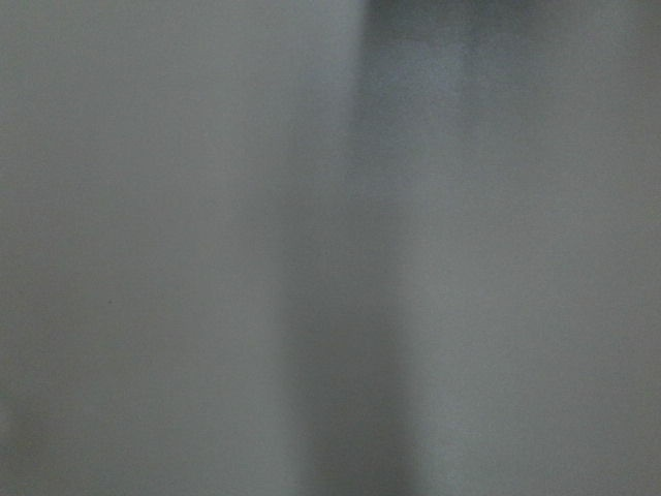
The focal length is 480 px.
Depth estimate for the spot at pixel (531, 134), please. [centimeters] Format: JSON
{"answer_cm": 34.4}
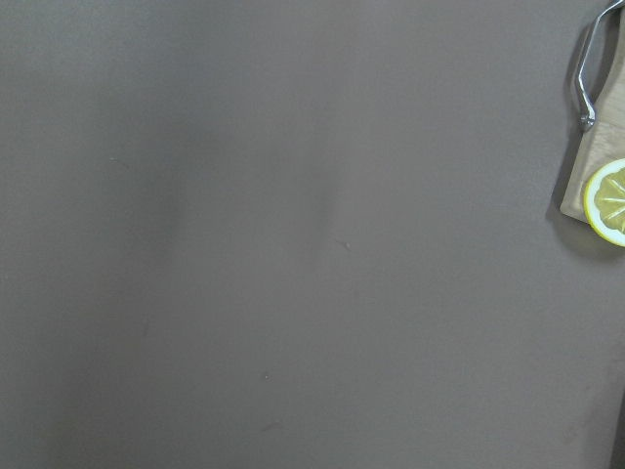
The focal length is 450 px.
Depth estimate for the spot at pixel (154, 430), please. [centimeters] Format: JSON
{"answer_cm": 28.6}
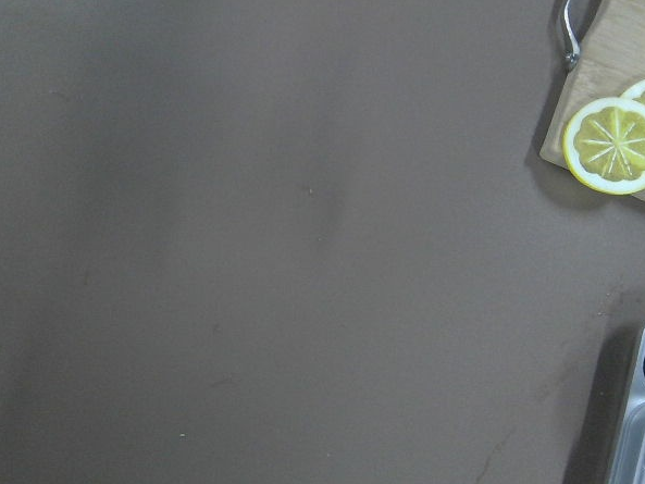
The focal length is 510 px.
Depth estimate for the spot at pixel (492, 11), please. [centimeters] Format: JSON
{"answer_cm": 32.7}
